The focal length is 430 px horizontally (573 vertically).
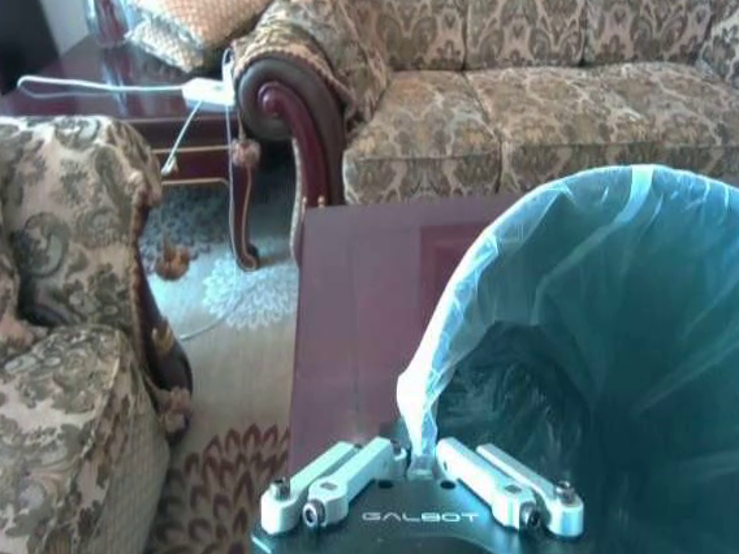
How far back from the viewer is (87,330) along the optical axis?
854 mm

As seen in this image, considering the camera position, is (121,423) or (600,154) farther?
(600,154)

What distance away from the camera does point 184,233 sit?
68.93 inches

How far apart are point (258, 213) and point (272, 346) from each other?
0.483m

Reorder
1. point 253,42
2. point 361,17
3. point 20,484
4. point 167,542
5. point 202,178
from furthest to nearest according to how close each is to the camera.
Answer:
point 361,17
point 202,178
point 253,42
point 167,542
point 20,484

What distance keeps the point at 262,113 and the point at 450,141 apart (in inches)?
23.24

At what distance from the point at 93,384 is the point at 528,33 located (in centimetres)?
176.3

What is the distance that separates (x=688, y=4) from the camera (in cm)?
170.9

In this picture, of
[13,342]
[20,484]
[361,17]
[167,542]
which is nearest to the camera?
[20,484]

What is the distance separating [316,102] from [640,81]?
1.287m

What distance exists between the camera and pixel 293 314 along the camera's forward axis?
149.2 centimetres

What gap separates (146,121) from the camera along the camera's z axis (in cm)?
137.6

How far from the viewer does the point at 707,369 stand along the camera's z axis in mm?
243

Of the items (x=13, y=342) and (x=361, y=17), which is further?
(x=361, y=17)

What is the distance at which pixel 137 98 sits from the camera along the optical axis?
146.4 cm

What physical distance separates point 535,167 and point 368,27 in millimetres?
794

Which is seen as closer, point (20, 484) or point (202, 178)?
point (20, 484)

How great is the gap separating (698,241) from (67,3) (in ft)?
8.175

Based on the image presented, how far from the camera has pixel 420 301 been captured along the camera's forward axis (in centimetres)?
78.6

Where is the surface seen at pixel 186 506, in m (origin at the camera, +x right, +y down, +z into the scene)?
(-0.467, 0.443, 1.089)

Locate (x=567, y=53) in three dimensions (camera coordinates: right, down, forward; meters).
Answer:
(0.843, -0.707, 1.770)

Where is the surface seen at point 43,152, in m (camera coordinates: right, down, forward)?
(-0.642, -0.183, 0.863)

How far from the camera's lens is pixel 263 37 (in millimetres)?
1302
